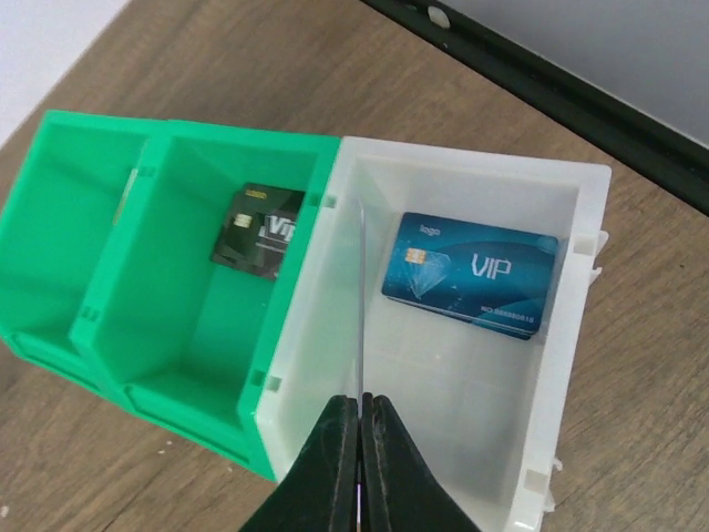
Looking at the picture, what's the actual width of the dark blue VIP card @ (483,276)? Use a full sentence.
=> The dark blue VIP card @ (483,276) has a width of 55 millimetres.
From the camera, how far is the white bin @ (479,394)? Use a full sentence.
=> Judging by eye, the white bin @ (479,394) is 237 millimetres from the camera.
How long does the dark blue VIP card @ (483,276) measure from end to end? Use a full sentence.
=> Taking its longest dimension, the dark blue VIP card @ (483,276) measures about 89 millimetres.
From the dark blue VIP card @ (483,276), how far is the white bin @ (479,394)? Use a full sentence.
=> The dark blue VIP card @ (483,276) and the white bin @ (479,394) sit about 65 millimetres from each other.
